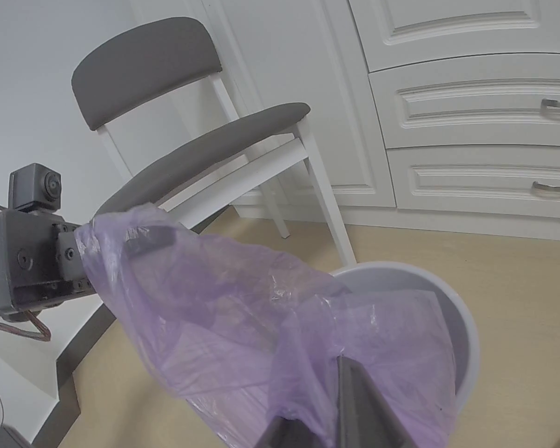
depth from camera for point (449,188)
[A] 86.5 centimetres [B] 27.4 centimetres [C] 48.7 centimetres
C
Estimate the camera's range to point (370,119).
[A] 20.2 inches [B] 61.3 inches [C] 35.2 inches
A
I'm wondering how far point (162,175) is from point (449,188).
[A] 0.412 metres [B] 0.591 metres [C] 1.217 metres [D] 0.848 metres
B
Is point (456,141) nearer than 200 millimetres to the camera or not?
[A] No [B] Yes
A
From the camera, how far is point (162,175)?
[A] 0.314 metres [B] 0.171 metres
A
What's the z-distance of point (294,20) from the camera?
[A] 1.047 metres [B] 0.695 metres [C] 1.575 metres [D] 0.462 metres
D
